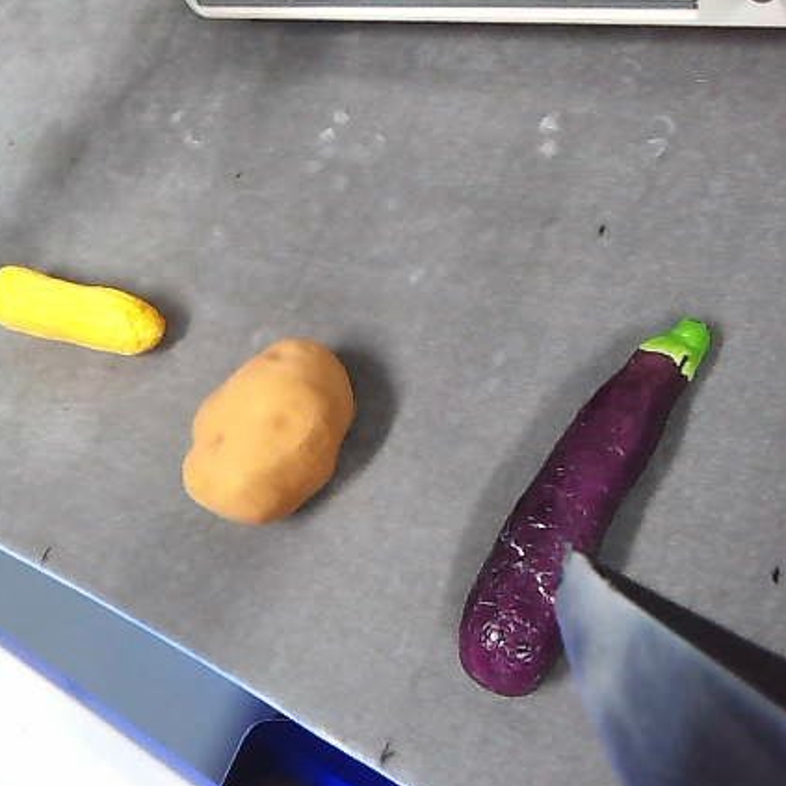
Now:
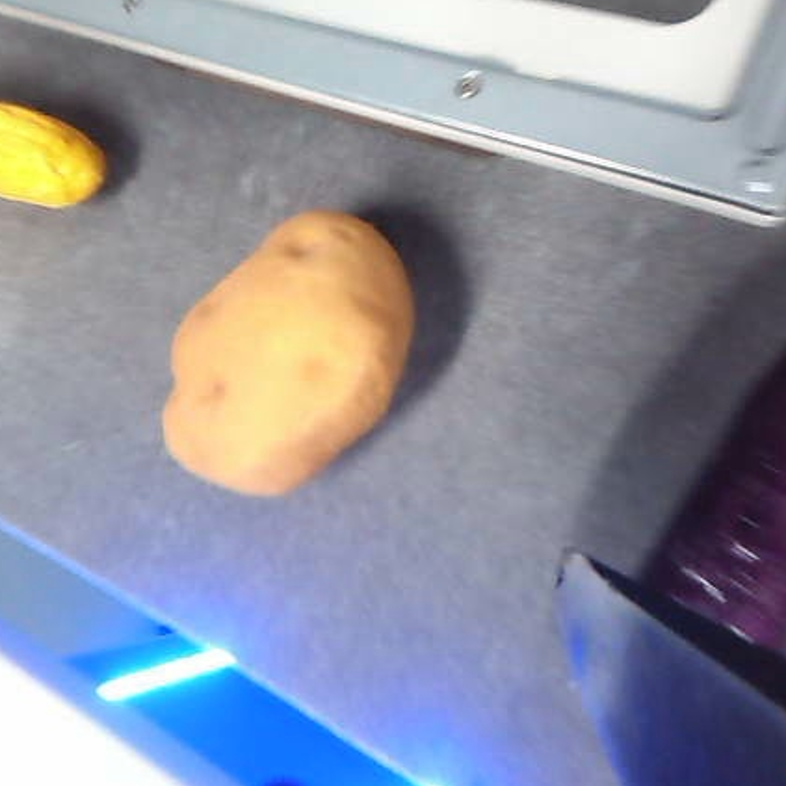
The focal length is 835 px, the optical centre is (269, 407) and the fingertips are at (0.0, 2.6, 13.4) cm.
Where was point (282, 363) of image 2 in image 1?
[259, 419]
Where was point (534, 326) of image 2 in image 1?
[435, 420]
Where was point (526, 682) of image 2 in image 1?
[423, 662]
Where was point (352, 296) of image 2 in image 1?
[307, 380]
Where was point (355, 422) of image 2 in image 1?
[308, 465]
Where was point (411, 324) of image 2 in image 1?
[351, 411]
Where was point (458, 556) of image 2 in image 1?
[381, 575]
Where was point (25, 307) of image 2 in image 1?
[98, 424]
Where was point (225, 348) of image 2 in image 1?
[225, 412]
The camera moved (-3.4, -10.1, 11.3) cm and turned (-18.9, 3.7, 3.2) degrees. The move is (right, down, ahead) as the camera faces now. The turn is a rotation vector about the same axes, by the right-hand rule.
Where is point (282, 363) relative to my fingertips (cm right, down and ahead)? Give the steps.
Same point in image 1: (259, 419)
Lens distortion: small
Without the rotation = (259, 419) rotated by (18.9, -3.7, -3.2) degrees = (195, 136)
Shift in y = 136 - 363 = -227 px
Pixels from centre = 136 - 407 = -271 px
Depth = (focal length * move down - pixels from centre * move ahead) / shift = (835 * (-10.1) - (-271) * 11.3) / (-227) = (-8433.5 - (-3062.3)) / (-227) = -5371.2 / (-227) = 23.7 cm
Right of the camera = (x - centre x) * depth / focal length = (282 - 269) * 23.7 / 835 = 0.4 cm
Down from the camera = (y - centre y) * depth / focal length = (363 - 407) * 23.7 / 835 = -1.2 cm
From the fingertips = (right, down, depth) - fingertips = (0.4, -1.2, 23.7) - (0.0, 2.6, 13.4) = (0.4, -3.8, 10.3) cm
Is that point where the fingertips would close? no
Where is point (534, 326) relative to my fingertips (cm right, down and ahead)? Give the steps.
Same point in image 1: (435, 420)
Lens distortion: small
Without the rotation = (435, 420) rotated by (18.9, -3.7, -3.2) degrees = (379, 129)
Shift in y = 129 - 326 = -197 px
Pixels from centre = 129 - 407 = -278 px
Depth = (focal length * move down - pixels from centre * move ahead) / shift = (835 * (-10.1) - (-278) * 11.3) / (-197) = (-8433.5 - (-3141.4)) / (-197) = -5292.1 / (-197) = 26.9 cm
Right of the camera = (x - centre x) * depth / focal length = (534 - 269) * 26.9 / 835 = 8.5 cm
Down from the camera = (y - centre y) * depth / focal length = (326 - 407) * 26.9 / 835 = -2.6 cm
From the fingertips = (right, down, depth) - fingertips = (8.5, -2.6, 26.9) - (0.0, 2.6, 13.4) = (8.5, -5.2, 13.5) cm
Is that point where the fingertips would close? no
